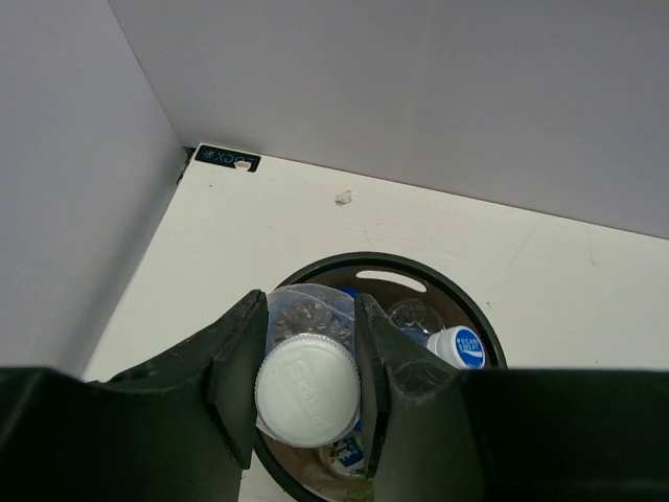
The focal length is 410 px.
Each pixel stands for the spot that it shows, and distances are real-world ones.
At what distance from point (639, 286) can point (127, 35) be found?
0.78 m

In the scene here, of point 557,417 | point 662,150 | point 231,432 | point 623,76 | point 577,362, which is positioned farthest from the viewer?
point 577,362

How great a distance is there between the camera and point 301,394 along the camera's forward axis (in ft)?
0.38

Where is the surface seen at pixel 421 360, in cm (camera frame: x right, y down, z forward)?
(2.0, 2.2, 8.5)

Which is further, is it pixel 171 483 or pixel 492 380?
pixel 171 483

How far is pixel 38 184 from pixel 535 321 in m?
0.64

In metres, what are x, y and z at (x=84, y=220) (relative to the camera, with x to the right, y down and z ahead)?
(-0.316, -0.045, 0.531)

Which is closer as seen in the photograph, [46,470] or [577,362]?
[46,470]

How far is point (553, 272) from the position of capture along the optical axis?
58.6cm

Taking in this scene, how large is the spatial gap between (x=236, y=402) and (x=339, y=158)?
1.883 feet

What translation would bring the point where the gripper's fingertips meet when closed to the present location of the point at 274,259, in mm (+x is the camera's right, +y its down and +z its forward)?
(-71, -10, 456)

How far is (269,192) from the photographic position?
25.72 inches

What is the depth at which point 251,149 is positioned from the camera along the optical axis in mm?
678

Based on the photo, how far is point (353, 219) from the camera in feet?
2.06

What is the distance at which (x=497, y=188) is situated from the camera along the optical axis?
0.61 m

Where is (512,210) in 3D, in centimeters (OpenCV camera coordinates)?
(28.6, -6.8, 62.9)

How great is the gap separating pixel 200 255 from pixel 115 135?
19.9 cm

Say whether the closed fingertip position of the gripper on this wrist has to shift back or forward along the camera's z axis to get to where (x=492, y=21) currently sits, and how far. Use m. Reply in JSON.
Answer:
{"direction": "forward", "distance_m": 0.244}

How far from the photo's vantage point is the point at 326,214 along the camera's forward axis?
24.95 inches

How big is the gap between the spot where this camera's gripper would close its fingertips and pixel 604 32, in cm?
41.5

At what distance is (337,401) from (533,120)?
19.10 inches

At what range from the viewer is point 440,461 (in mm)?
51

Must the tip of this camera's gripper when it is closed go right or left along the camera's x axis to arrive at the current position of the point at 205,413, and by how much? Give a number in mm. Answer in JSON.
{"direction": "left", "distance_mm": 17}

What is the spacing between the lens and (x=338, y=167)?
2.169 feet

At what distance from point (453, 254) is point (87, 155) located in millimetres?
510

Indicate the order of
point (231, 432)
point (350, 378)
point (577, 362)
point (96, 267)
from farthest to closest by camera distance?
1. point (96, 267)
2. point (577, 362)
3. point (350, 378)
4. point (231, 432)
